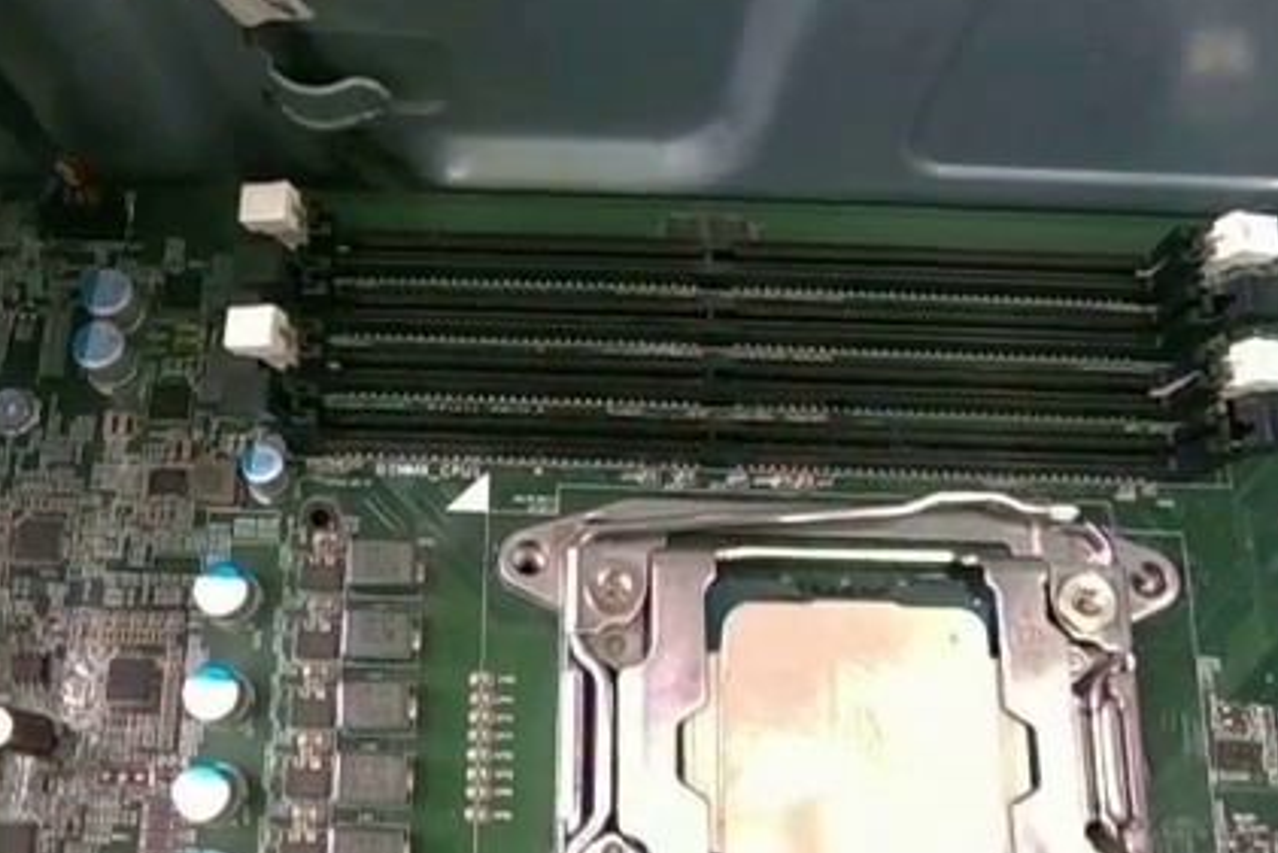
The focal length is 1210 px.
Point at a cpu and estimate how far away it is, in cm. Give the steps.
Location: (866, 763)
Endpoints: (687, 756), (1003, 763)
Span in the image = √((1003 − 687)² + (763 − 756)²) = 316 px
Actual span ≈ 4.4 cm
Depth = focal length × actual span ÷ span in the image = 1210 × 4.4 ÷ 316 = 16.8 cm
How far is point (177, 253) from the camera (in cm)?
19.7
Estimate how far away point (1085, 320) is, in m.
0.190
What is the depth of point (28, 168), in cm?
19.6
